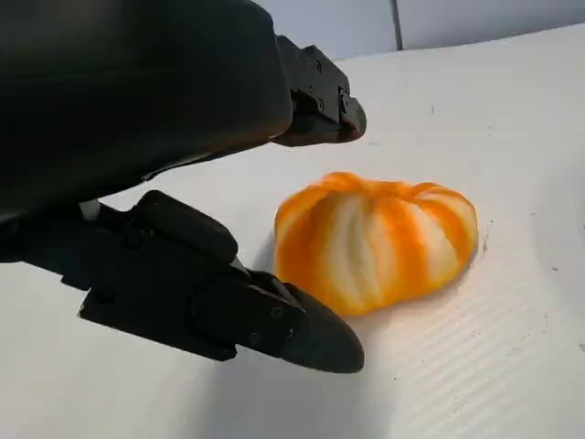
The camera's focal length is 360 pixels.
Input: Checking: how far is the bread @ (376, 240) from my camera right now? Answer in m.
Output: around 0.171 meters
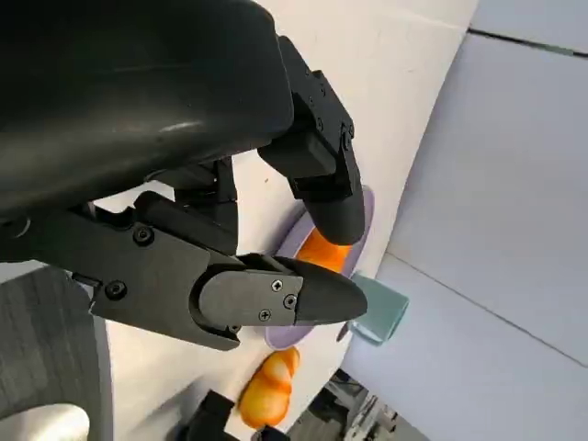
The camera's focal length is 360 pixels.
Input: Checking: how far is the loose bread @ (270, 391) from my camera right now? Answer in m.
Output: around 0.423 meters
